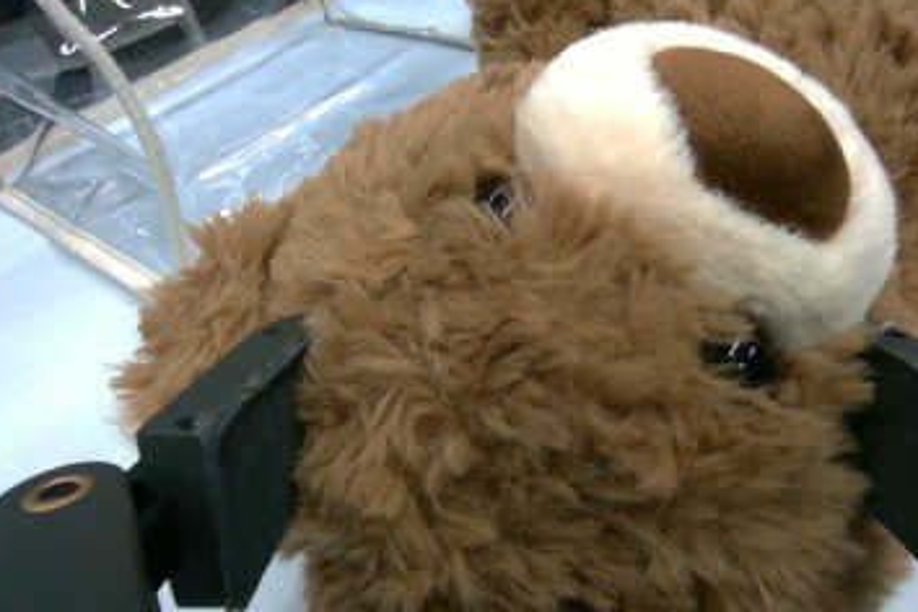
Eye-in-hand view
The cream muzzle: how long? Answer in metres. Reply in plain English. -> It measures roughly 0.056 meters.
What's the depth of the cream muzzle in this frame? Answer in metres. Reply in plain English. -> It's roughly 0.074 meters from the lens.
